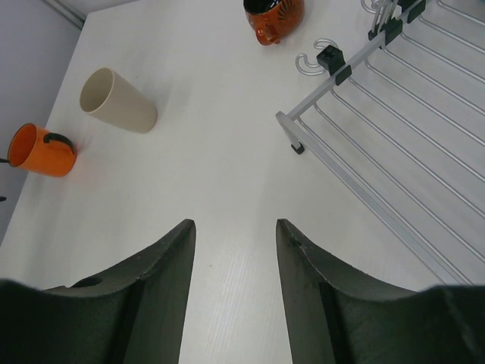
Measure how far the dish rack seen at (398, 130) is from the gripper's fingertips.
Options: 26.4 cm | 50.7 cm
26.4 cm
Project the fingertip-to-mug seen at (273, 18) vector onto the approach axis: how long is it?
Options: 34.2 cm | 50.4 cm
34.2 cm
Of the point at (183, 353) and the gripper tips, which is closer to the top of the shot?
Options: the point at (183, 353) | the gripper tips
the gripper tips
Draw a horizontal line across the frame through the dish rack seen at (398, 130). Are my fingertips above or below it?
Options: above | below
below
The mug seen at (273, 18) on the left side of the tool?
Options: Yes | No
No
